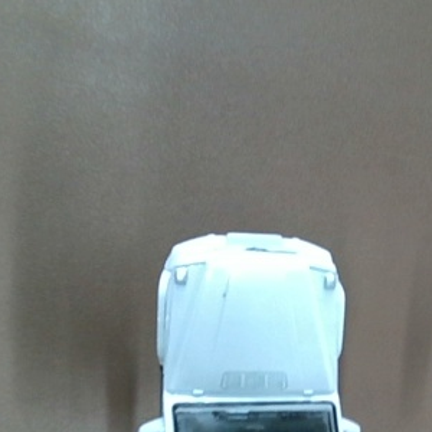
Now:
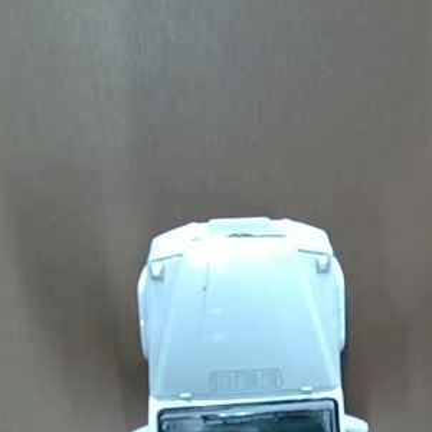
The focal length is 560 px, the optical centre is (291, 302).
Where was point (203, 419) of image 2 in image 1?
moved
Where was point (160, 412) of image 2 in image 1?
moved
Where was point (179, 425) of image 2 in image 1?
moved
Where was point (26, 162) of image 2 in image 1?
out of view
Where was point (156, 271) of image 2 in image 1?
moved
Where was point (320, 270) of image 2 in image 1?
moved
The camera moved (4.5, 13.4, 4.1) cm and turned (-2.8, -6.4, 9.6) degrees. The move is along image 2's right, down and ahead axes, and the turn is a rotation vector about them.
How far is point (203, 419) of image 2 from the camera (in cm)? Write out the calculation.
In image 1: it moved, so can't triangulate
Estimated depth ≈ 12.2 cm
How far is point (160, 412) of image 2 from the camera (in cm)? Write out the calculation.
In image 1: it moved, so can't triangulate
Estimated depth ≈ 12.2 cm
